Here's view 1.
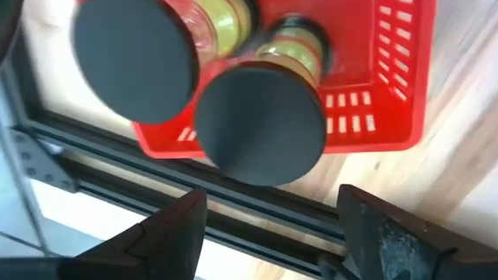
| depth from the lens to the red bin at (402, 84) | 13.0 cm |
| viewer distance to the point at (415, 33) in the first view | 11.4 cm |
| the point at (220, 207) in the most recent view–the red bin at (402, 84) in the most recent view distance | 18.8 cm |
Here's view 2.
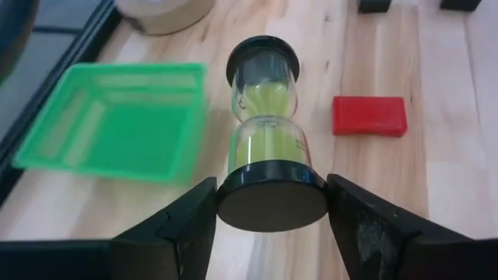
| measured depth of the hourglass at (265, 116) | 10.9 cm |
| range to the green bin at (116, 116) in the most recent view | 29.5 cm |
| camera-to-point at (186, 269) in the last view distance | 6.7 cm |
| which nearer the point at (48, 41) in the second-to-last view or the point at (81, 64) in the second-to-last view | the point at (81, 64) in the second-to-last view |
